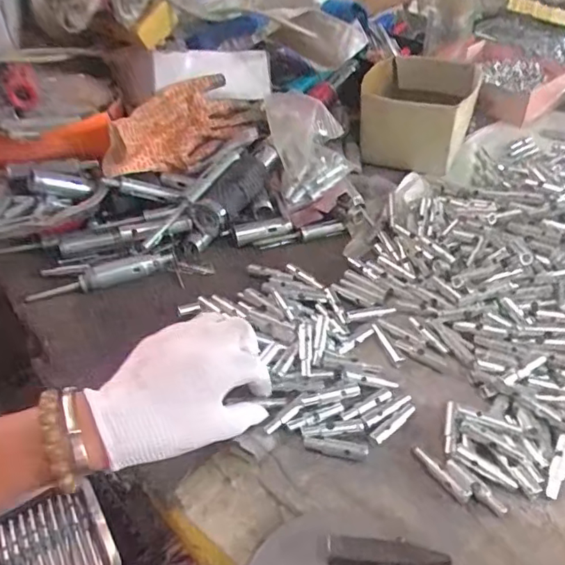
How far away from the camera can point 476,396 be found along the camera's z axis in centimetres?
47.8

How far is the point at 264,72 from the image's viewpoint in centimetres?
74.1

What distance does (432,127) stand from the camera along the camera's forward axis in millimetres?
718

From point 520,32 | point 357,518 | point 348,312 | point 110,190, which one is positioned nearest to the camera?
point 357,518

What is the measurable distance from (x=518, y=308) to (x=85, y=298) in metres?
0.441

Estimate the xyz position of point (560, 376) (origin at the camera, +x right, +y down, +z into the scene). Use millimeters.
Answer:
(243, 82, 470)

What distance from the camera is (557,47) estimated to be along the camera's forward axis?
1036 mm

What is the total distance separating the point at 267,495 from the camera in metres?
0.402

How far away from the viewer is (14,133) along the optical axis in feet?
1.984

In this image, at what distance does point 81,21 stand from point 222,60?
0.586ft

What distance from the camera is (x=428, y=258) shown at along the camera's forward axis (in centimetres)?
58.3

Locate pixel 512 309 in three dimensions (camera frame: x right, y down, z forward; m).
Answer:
(0.218, 0.026, 0.510)

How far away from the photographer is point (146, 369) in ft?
1.329

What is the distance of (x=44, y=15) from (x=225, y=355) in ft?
1.800

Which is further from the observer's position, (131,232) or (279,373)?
(131,232)

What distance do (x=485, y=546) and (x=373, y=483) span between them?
0.280 feet

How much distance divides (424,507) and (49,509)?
1.791 feet

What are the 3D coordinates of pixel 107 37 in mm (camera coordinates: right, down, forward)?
(-234, -327, 718)

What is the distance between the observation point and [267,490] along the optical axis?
0.404 metres

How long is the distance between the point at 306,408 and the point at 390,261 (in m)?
0.213

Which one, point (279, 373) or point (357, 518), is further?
point (279, 373)

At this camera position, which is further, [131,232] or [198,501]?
[131,232]

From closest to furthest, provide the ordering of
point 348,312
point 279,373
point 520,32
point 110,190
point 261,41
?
point 279,373, point 348,312, point 110,190, point 261,41, point 520,32
